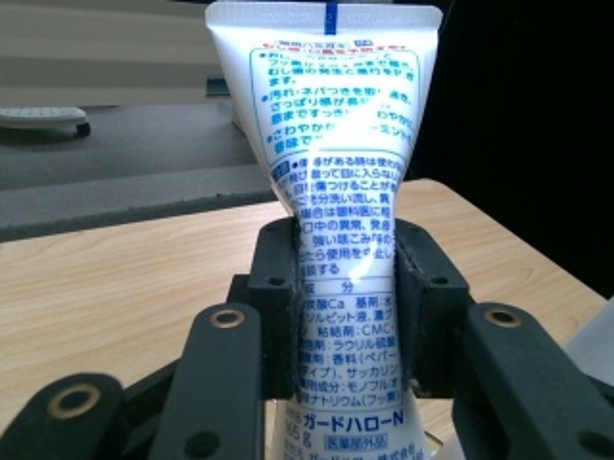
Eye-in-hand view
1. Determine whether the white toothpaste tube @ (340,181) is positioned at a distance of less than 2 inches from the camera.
no
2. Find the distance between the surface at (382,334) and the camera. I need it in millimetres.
85 millimetres
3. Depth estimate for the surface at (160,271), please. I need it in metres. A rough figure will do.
0.32 metres
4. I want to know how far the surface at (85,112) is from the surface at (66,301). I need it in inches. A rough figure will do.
66 inches
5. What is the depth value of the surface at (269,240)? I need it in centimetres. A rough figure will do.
9 centimetres
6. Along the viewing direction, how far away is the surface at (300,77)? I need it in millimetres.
98 millimetres
